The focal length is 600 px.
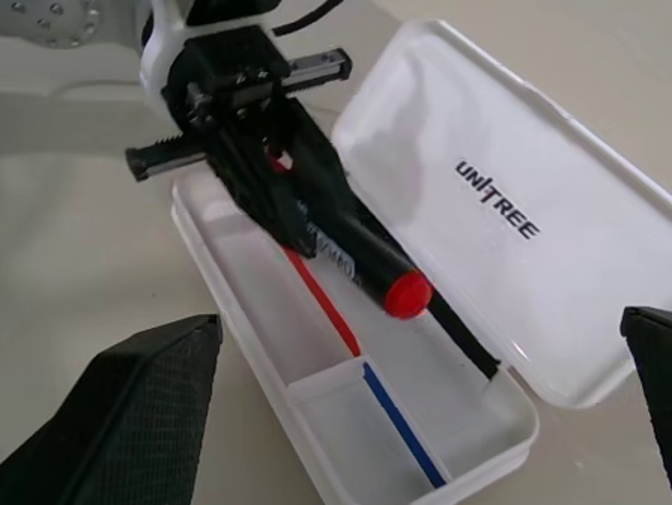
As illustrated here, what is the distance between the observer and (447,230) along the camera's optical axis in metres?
0.283

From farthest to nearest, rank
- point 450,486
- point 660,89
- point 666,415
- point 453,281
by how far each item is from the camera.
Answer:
1. point 660,89
2. point 453,281
3. point 450,486
4. point 666,415

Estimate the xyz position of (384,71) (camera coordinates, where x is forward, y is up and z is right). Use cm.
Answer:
(31.8, 9.5, 2.6)

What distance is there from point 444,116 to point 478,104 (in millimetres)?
19

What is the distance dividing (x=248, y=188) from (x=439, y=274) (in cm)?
10.4

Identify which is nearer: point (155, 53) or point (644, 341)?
point (644, 341)

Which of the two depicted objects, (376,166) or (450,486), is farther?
(376,166)

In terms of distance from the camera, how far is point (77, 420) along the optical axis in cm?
6.6

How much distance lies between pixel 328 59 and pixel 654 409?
228 mm

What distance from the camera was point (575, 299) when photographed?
23.5cm

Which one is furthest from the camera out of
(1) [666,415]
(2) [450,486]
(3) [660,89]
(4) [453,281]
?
(3) [660,89]

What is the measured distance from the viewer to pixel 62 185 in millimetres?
323

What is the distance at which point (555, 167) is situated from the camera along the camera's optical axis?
0.249 meters

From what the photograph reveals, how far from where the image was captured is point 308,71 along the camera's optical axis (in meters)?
0.263

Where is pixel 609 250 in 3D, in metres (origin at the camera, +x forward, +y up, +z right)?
(0.228, 0.001, 0.109)

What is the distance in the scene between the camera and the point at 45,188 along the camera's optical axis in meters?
0.320

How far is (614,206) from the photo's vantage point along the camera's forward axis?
23.0 centimetres

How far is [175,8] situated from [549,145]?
0.522 ft

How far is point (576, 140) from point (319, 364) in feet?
0.468

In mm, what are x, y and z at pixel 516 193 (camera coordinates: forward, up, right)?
(261, 26, 80)

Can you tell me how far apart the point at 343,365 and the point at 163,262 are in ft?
0.347

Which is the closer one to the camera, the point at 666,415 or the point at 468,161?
the point at 666,415

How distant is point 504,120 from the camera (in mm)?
268
